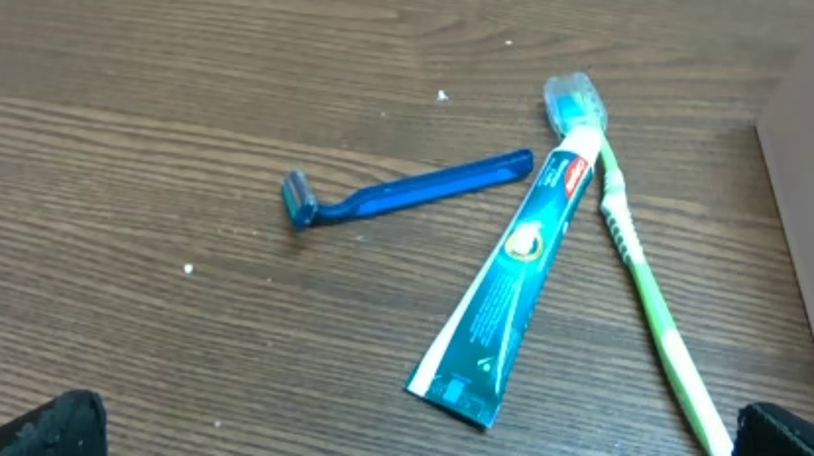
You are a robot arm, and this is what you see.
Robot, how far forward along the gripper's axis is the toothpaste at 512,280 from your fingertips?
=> The forward distance from the fingertips along the gripper's axis to the toothpaste at 512,280 is 0.135 m.
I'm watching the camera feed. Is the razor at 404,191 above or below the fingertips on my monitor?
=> The razor at 404,191 appears above the fingertips in the image.
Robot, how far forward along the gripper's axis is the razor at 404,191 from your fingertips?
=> The forward distance from the fingertips along the gripper's axis to the razor at 404,191 is 0.185 m.
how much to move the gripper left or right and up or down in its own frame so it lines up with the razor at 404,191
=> In the end effector's frame, pointing the fingers straight at the razor at 404,191 calls for a shift of 0.009 m left and 0.049 m down.
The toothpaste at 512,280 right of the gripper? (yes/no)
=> yes
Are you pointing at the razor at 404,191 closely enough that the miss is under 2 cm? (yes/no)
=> no
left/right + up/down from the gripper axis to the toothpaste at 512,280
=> To line the gripper up with the toothpaste at 512,280 in its own frame, it should move 0.033 m right and 0.063 m down.
